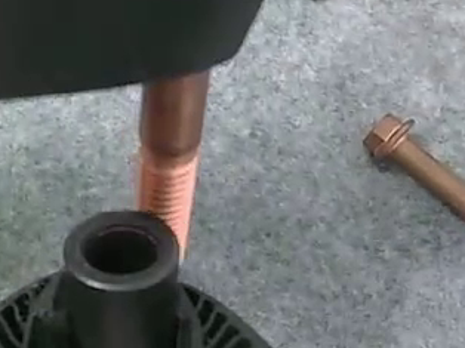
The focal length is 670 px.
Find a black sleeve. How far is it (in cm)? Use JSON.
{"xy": [122, 313], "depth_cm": 10.6}
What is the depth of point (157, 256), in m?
0.108
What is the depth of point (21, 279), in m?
0.238
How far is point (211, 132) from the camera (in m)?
0.257
